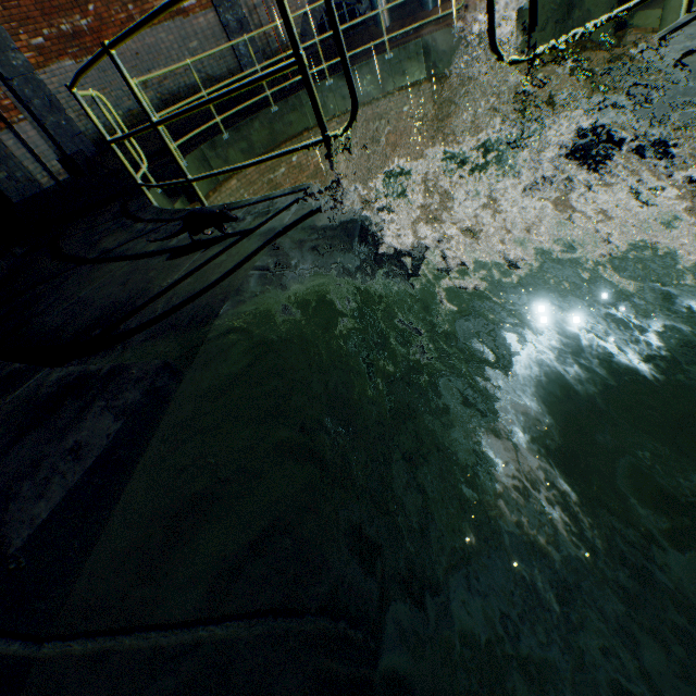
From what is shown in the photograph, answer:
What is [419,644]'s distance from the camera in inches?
29.7

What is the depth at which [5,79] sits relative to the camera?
674 centimetres

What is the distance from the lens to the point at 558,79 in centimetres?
675

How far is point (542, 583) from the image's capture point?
2.49ft

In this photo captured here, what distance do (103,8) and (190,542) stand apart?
39.6 feet

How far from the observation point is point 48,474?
3.31 ft

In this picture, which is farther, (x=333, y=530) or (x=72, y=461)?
(x=72, y=461)

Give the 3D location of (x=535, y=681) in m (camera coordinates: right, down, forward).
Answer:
(0.36, 0.63, 0.66)

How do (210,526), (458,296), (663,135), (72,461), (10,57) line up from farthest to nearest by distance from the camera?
(10,57) > (663,135) > (458,296) > (72,461) > (210,526)

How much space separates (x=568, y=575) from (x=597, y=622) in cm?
8

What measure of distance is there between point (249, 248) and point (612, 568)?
2133 millimetres

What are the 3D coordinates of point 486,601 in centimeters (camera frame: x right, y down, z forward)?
(31, 56, 77)

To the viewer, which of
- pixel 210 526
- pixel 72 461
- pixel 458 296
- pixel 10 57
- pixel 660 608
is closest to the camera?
pixel 660 608

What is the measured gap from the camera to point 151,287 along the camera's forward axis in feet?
7.34

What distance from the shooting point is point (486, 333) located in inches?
51.6

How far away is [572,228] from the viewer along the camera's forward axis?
1.61m

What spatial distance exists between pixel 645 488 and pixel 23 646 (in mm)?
1466

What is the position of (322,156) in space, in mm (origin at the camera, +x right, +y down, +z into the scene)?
(-672, -5046, 9148)

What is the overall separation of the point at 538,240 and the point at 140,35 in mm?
11639

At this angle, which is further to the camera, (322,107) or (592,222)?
(322,107)

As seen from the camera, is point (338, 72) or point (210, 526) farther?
point (338, 72)

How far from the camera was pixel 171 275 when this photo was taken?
2.27 meters

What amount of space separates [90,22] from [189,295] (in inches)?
412
